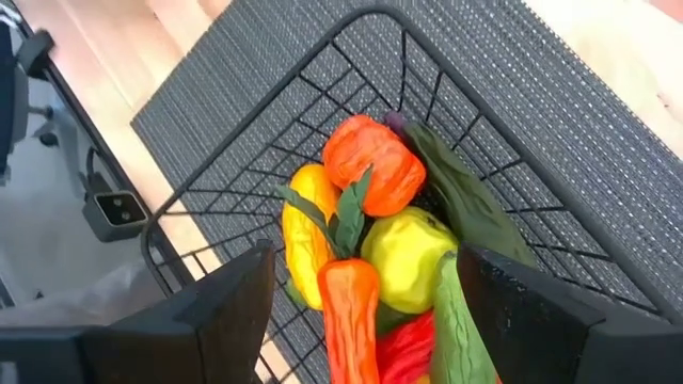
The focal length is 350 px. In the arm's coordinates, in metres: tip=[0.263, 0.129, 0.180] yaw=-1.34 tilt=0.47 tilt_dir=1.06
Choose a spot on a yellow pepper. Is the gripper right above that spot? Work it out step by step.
Yellow pepper: pixel (409, 240)
Going straight down, the gripper lands at: (427, 211)
Error right in the picture ≈ -0.008 m
Error up in the picture ≈ -0.018 m
Picture right, in the arm's axes = (cos(yaw), sin(yaw)) = (cos(-1.34), sin(-1.34)) = (0.229, -0.973)
Picture up, in the arm's axes = (-sin(yaw), cos(yaw)) = (0.973, 0.229)
Move = error right · picture right + error up · picture up = -0.008 · (0.229, -0.973) + (-0.018) · (0.973, 0.229) = (-0.019, 0.004) m
Target = tip + move = (0.263, 0.129) + (-0.019, 0.004) = (0.244, 0.133) m
Length of the move = √((-0.019)² + 0.004²) = 0.019 m
Lined up (within 0.02 m)? 0.019 < 0.02, so yes
